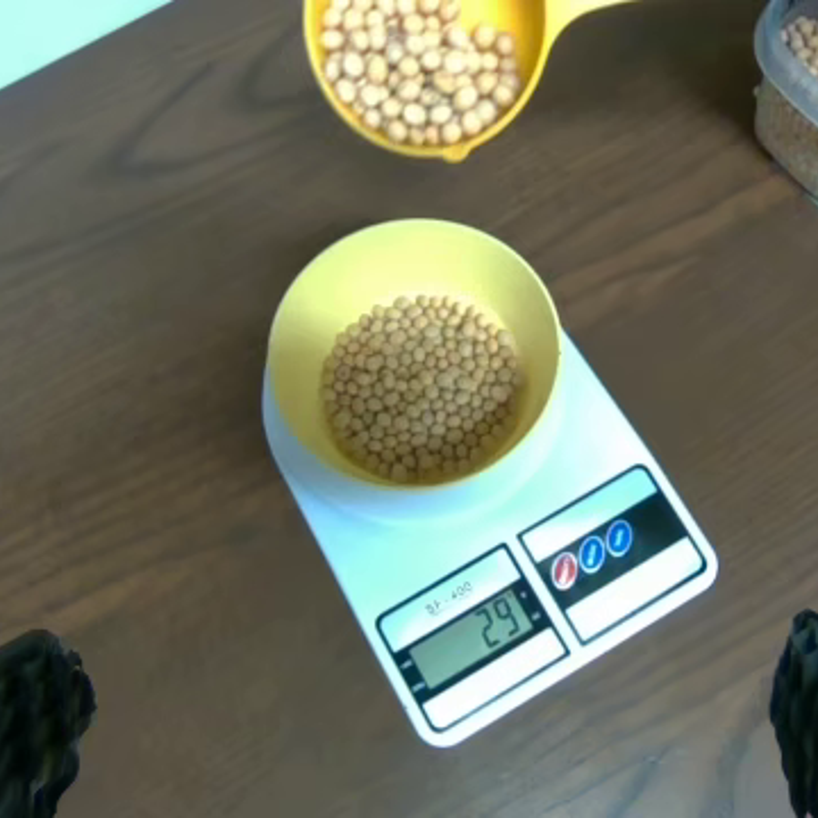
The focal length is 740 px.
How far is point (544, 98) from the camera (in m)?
0.443
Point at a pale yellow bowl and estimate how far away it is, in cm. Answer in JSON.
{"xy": [416, 257], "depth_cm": 33.4}
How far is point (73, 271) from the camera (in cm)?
42.4
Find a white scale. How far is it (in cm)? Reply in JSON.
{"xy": [503, 587], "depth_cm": 32.6}
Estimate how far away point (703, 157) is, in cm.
42.1
